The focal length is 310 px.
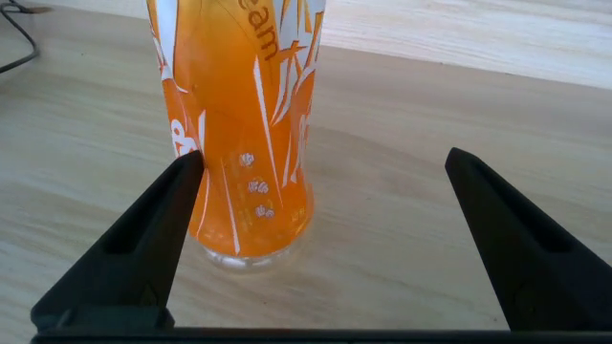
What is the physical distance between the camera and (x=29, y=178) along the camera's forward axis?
222mm

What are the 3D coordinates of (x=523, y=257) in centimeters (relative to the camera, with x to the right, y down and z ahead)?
(5.3, 2.1, 7.5)

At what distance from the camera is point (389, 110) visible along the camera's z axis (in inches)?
12.65

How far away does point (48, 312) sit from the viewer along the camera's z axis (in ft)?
0.20

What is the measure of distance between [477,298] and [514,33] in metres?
0.36

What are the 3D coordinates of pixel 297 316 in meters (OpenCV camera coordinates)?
(-0.003, 0.072, 0.156)

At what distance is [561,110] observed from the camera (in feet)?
1.12

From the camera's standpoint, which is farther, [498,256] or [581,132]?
[581,132]

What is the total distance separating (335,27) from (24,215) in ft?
1.31

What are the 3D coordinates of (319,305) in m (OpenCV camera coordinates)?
(0.008, 0.068, 0.161)

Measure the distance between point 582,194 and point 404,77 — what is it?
8.57 inches

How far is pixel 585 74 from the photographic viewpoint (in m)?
0.39

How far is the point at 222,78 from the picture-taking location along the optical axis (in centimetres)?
9.7

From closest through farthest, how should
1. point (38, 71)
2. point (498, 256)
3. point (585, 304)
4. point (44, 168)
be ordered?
1. point (585, 304)
2. point (498, 256)
3. point (44, 168)
4. point (38, 71)

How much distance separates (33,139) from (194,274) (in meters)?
0.20

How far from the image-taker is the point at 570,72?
391mm

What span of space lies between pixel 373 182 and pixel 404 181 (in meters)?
0.02

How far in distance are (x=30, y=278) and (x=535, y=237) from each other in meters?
0.22

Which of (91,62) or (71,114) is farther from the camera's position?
(91,62)

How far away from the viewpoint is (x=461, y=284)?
0.569 ft

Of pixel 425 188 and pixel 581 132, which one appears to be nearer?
pixel 425 188

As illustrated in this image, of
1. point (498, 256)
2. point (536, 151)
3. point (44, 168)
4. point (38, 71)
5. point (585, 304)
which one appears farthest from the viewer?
point (38, 71)

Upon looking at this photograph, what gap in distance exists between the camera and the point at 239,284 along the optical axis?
16.8 cm
